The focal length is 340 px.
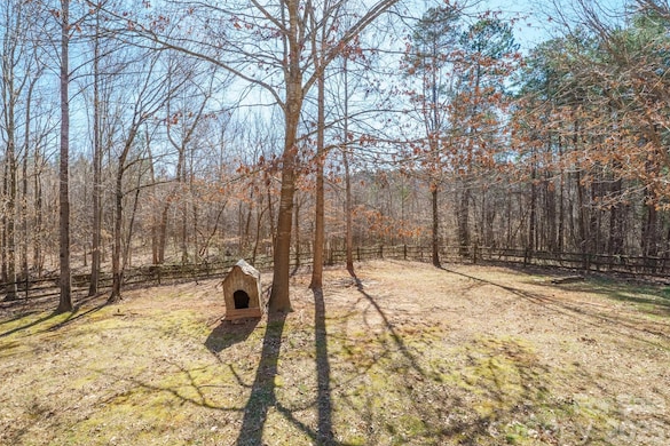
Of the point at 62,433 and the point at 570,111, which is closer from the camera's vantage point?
the point at 62,433

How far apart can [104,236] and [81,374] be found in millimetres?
12651

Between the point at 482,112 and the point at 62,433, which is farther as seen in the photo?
the point at 482,112

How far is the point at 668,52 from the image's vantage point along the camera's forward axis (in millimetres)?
8655

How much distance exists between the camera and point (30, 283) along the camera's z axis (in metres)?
10.4

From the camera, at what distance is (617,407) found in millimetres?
4225

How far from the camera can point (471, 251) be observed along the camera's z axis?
1960 cm

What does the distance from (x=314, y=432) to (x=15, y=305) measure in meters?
11.2

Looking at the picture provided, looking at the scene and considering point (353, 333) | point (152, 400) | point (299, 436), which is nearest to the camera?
point (299, 436)

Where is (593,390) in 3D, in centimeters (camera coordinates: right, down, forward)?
(342, 221, 461)

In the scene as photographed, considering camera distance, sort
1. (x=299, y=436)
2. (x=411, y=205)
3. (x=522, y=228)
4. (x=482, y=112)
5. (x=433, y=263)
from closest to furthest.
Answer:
(x=299, y=436) < (x=482, y=112) < (x=433, y=263) < (x=522, y=228) < (x=411, y=205)

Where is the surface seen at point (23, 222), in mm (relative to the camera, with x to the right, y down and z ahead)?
(-12390, -28, 13061)

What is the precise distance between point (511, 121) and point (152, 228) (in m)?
20.6

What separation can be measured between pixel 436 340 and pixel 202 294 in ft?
23.9

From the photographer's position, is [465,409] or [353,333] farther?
[353,333]

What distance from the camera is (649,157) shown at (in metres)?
6.34

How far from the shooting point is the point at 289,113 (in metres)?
6.56

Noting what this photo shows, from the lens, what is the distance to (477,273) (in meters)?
14.5

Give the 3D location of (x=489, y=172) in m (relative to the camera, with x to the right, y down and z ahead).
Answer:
(2.80, -0.93, 6.19)

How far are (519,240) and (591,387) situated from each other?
27.6m

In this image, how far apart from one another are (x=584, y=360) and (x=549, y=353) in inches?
18.5

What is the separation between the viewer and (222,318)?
7397 millimetres

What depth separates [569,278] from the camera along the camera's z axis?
1291 centimetres
